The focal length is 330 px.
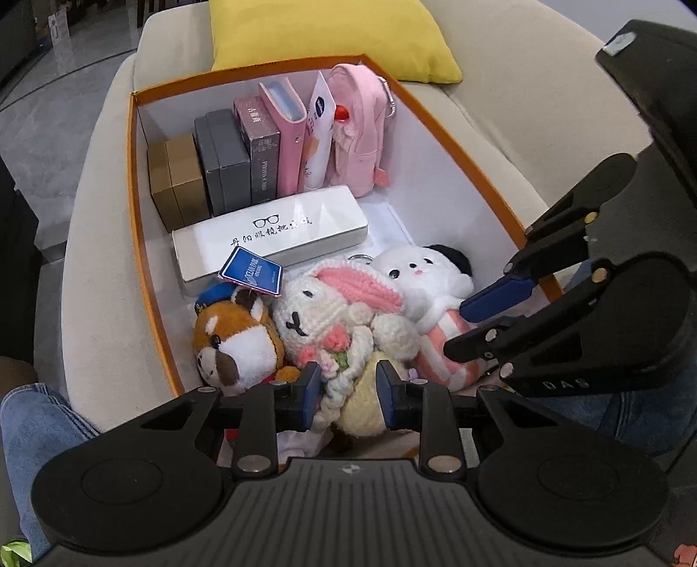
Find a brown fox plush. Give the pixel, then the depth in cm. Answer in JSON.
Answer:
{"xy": [238, 344], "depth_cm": 16.7}

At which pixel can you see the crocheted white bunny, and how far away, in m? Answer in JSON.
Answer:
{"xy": [323, 314], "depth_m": 0.188}

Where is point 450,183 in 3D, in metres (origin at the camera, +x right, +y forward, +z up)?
(0.074, 0.226, 0.082)

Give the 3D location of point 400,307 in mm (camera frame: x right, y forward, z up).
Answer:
(31, 202, -9)

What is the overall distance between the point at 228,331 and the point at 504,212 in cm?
18.7

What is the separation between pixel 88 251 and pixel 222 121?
196mm

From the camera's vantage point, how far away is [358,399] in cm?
17.4

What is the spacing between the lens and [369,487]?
0.176ft

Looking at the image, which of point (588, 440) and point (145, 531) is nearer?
point (145, 531)

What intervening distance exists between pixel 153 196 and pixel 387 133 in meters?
0.202

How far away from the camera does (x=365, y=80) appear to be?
0.702 ft

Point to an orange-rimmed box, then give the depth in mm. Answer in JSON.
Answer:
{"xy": [133, 174], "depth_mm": 154}

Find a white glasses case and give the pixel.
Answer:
(270, 235)

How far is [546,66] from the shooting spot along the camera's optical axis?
0.362 metres

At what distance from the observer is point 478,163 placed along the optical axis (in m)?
0.394

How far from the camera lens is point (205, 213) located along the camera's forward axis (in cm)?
24.6

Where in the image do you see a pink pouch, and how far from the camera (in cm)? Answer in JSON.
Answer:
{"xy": [357, 126], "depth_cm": 22.8}

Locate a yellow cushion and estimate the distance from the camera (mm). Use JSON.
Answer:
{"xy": [331, 39], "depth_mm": 380}

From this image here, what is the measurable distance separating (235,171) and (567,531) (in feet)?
0.814

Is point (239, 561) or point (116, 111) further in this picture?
point (116, 111)

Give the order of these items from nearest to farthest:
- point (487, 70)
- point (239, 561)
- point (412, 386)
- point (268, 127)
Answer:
point (239, 561) < point (412, 386) < point (268, 127) < point (487, 70)

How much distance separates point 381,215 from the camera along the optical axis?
30.2 centimetres

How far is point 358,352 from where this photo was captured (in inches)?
7.04
